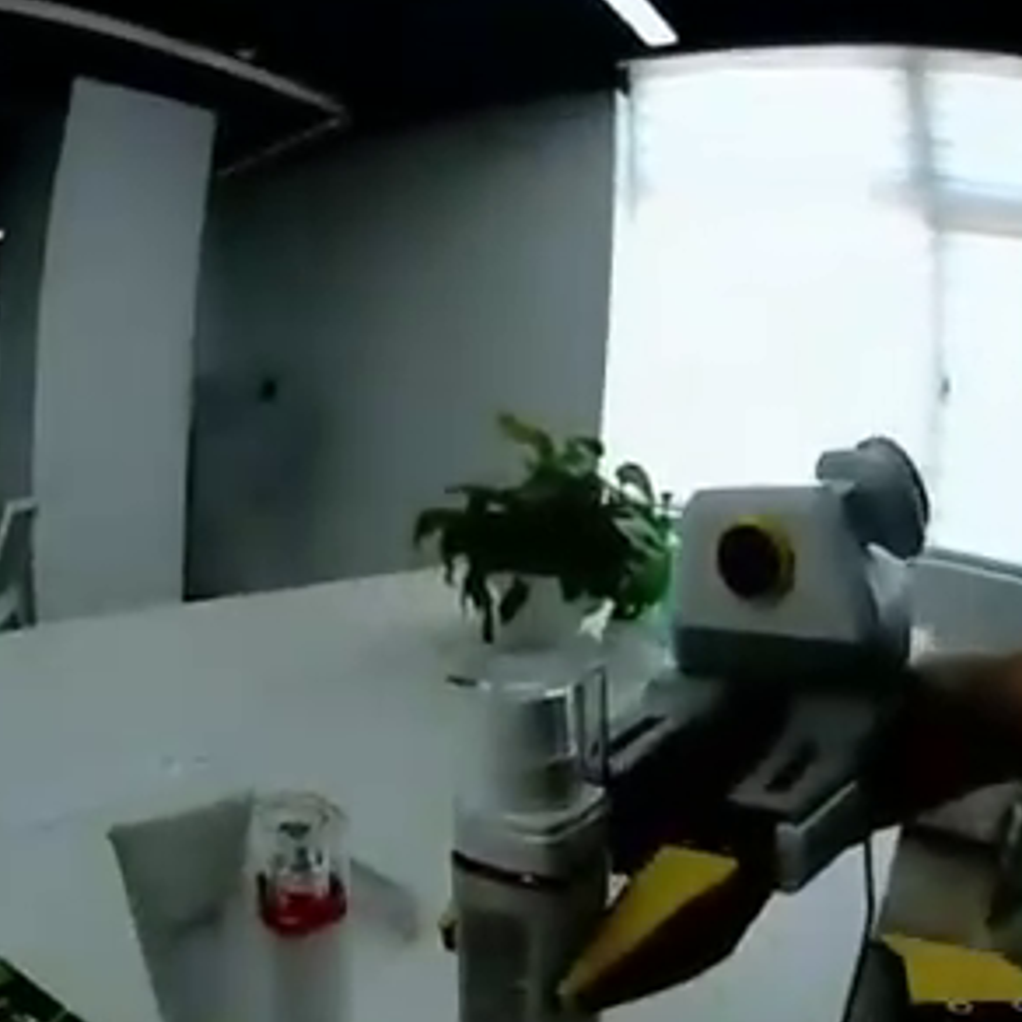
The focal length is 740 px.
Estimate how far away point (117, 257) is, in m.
2.61
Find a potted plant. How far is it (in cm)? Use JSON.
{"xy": [554, 547], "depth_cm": 106.5}
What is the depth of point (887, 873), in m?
0.52
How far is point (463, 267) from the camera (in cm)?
283.8
